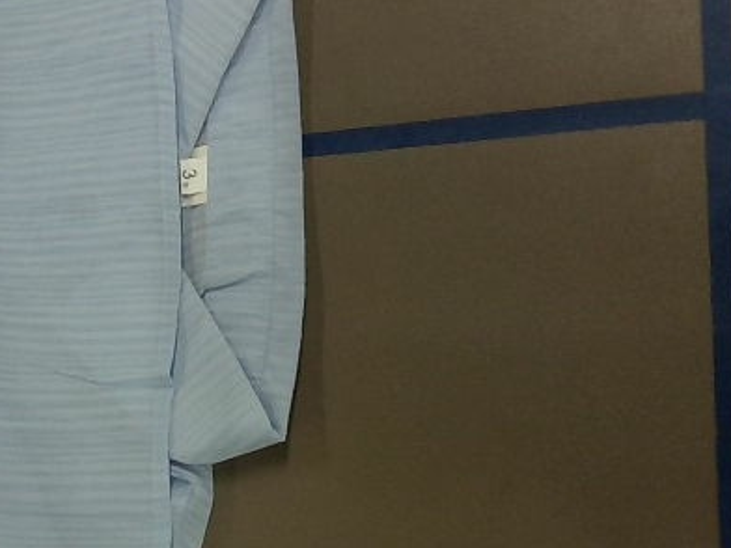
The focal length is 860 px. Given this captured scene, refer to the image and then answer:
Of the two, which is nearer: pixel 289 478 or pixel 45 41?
pixel 289 478

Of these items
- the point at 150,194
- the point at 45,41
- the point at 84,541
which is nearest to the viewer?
the point at 84,541

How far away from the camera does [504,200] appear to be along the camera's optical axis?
32.8 cm

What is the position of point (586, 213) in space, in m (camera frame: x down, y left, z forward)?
(-0.021, -0.078, 0.320)

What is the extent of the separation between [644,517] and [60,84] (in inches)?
11.68

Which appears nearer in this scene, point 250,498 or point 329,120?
point 250,498

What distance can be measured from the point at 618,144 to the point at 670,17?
0.049 m

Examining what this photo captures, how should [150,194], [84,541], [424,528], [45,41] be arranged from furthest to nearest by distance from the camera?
1. [45,41]
2. [150,194]
3. [84,541]
4. [424,528]

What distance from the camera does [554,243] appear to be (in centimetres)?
32.0

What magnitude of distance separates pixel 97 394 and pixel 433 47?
193 mm

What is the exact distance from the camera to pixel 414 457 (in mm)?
316

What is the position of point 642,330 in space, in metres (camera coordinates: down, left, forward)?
(0.020, -0.095, 0.308)

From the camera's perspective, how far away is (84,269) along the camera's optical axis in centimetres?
36.2

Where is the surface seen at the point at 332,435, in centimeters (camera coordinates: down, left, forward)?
(6.1, 1.2, 32.4)

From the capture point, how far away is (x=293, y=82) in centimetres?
35.5

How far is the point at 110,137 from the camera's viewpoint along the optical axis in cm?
36.9

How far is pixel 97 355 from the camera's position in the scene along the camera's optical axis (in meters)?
0.350

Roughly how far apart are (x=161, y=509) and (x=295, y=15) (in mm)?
209

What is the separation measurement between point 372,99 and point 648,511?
0.599 ft

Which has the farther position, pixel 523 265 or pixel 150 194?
pixel 150 194

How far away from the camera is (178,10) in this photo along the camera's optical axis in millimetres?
376

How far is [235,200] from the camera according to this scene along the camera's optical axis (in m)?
0.350

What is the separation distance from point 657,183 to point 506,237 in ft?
0.177
